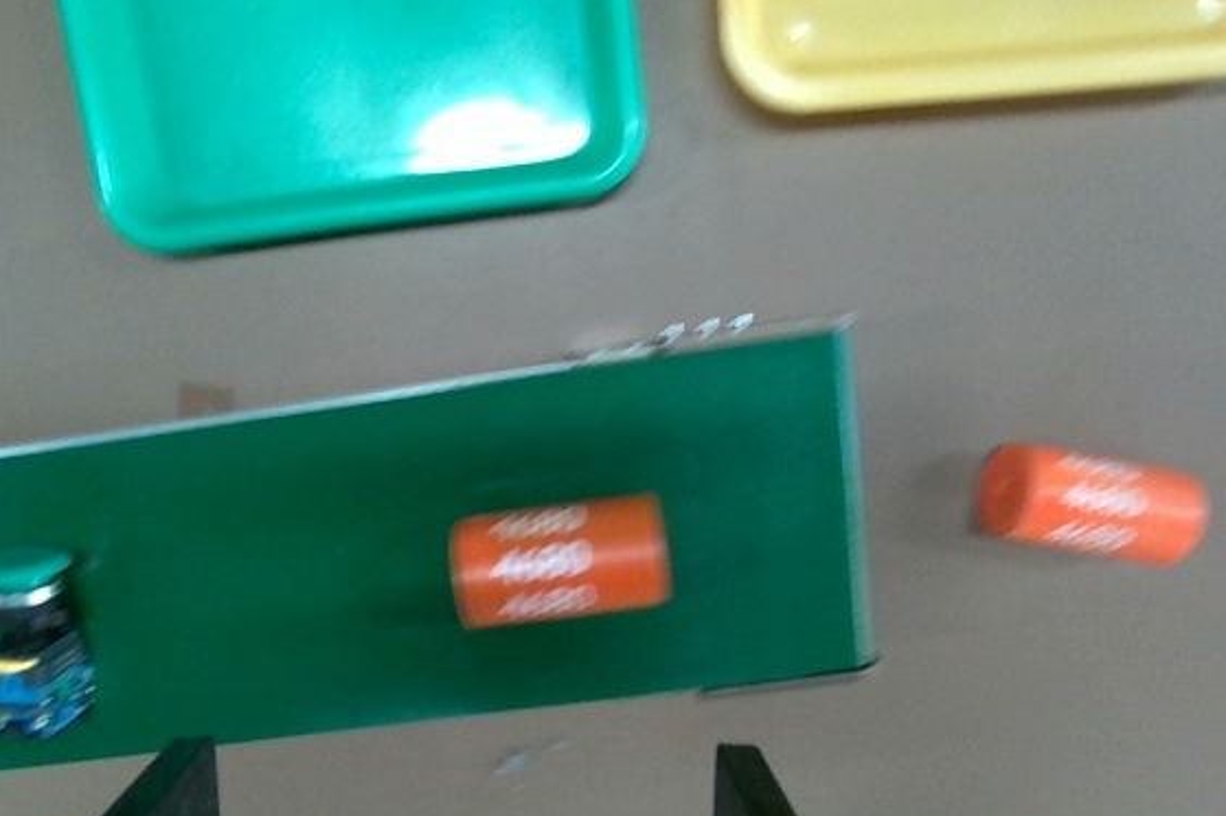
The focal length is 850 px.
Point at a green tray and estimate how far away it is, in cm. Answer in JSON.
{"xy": [349, 82], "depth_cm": 39.8}
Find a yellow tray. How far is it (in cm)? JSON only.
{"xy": [966, 16], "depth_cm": 38.3}
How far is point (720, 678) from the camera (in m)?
0.375
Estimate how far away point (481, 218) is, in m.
0.409
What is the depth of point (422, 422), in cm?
35.7
